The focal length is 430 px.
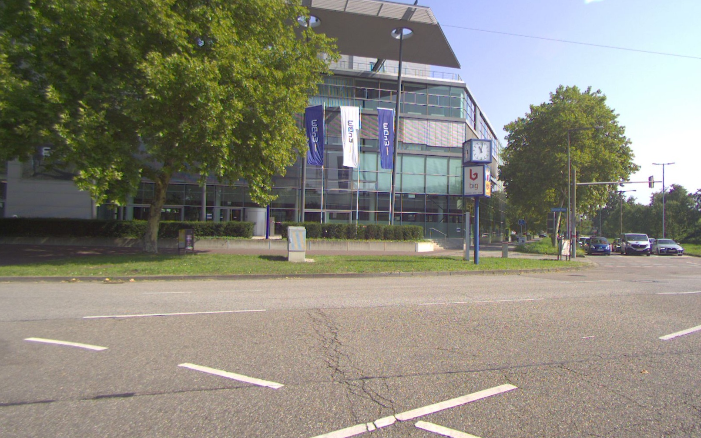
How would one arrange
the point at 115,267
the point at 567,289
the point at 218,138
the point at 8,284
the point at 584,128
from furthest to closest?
the point at 584,128, the point at 218,138, the point at 115,267, the point at 8,284, the point at 567,289

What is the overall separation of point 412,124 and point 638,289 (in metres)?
35.9

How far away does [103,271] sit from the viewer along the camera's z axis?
13.6 meters

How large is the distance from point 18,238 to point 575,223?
1411 inches

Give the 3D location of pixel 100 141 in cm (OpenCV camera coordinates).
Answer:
(-870, -261, 1555)

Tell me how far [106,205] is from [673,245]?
42.7m

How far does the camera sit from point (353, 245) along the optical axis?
96.9 ft

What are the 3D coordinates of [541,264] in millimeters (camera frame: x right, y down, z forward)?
(8343, 1900, 18210)

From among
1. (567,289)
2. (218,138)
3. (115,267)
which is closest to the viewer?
(567,289)

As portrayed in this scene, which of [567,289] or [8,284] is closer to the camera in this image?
[567,289]

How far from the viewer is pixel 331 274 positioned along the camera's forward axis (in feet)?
46.8

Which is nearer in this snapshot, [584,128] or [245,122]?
[245,122]

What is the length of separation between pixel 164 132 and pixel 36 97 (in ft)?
13.4

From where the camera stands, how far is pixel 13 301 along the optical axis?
895 centimetres

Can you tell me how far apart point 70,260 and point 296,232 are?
8559 millimetres

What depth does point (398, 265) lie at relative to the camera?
15.7 metres

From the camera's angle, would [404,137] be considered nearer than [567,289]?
No

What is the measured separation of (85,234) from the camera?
2672 cm

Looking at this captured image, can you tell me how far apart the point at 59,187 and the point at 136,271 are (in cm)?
2959

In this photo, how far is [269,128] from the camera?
17.4 m

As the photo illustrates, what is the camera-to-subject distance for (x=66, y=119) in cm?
1550

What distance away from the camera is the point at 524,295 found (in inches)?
361

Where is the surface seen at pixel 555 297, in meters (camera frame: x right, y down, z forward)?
(4.32, 1.59, 8.80)
